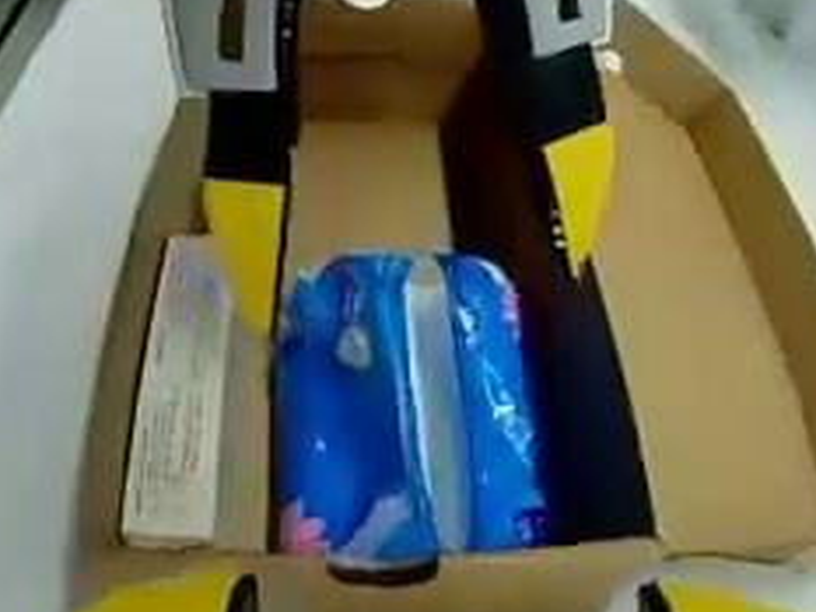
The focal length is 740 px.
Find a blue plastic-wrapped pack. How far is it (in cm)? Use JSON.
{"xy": [404, 417], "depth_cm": 23.8}
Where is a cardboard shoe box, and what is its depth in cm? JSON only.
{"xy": [709, 400], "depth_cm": 31.1}
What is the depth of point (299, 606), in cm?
19.3
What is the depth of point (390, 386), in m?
0.25
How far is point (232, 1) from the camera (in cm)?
15.6
